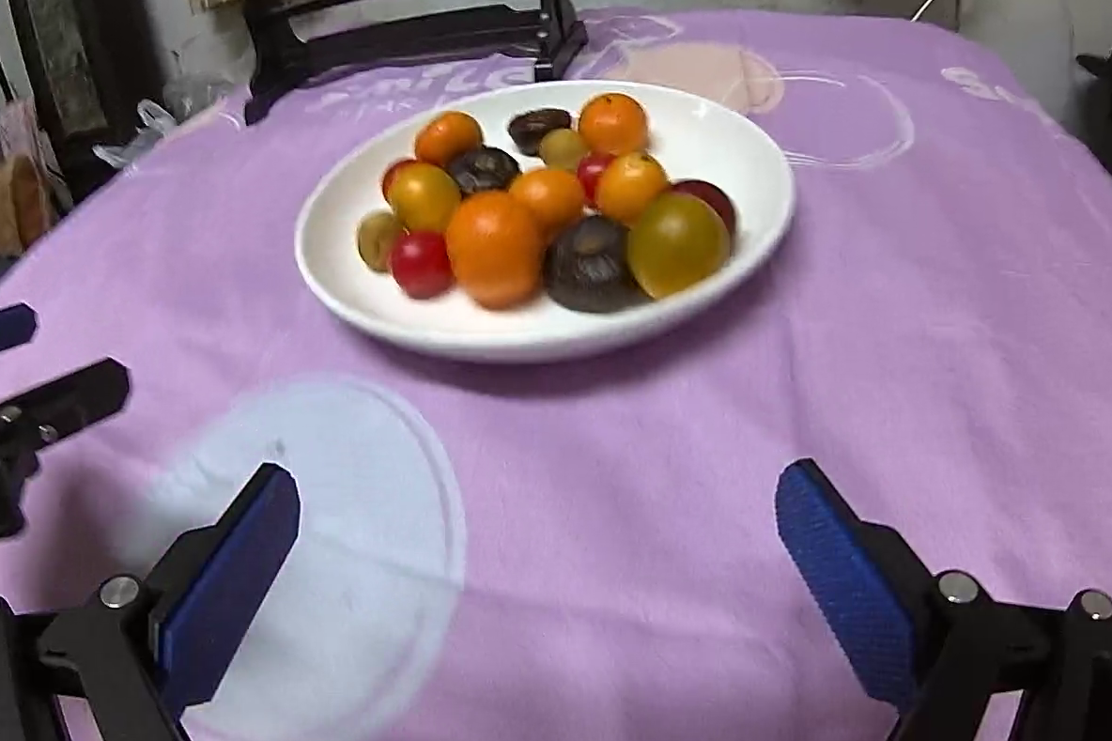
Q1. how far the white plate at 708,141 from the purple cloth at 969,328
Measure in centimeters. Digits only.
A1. 18.5

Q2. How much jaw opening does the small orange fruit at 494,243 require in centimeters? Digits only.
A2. 3.9

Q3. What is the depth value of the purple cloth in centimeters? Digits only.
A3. 19.6

